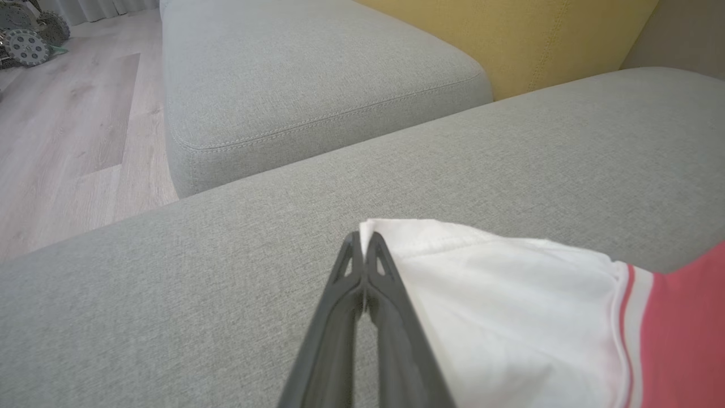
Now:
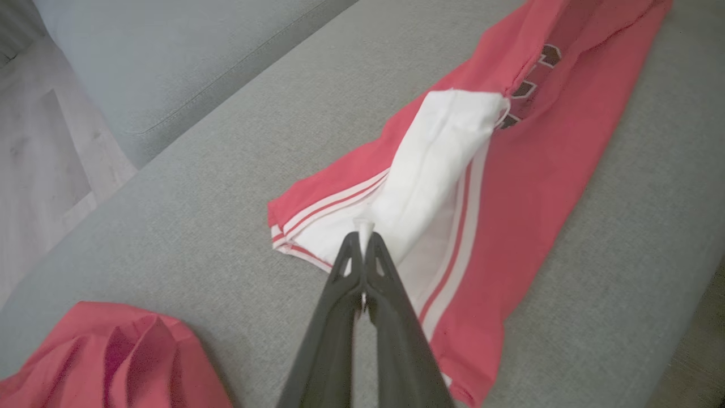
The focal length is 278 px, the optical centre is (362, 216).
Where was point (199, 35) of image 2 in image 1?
[308, 68]
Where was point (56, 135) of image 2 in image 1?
[119, 95]
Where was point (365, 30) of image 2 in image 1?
[537, 149]
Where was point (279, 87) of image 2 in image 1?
[405, 181]
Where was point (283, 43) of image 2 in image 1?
[396, 111]
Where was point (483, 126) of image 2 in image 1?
out of view
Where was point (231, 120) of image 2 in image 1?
[324, 201]
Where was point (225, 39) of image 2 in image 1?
[335, 83]
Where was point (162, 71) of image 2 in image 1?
[252, 89]
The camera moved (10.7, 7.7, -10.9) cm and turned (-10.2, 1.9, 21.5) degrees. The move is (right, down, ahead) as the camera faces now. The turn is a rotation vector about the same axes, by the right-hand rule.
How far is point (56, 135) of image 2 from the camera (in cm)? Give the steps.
Match in image 1: (119, 95)
Lens distortion: too large to triangulate
Depth by eye ≈ 120.2 cm
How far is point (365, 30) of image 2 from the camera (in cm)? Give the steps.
Match in image 1: (537, 149)
Lens distortion: small
Without the rotation = (537, 149) rotated by (10.2, -1.9, -21.5) degrees = (490, 33)
Parallax in x = 490 - 365 = 125 px
Pixels from centre = 490 - 362 = 128 px
Depth = (focal length · move right - pixels from centre · move ahead) / parallax = (278 · 10.7 - 128 · (-10.9)) / 125 = (2974.6 - (-1395.2)) / 125 = 4369.8 / 125 = 35.0 cm
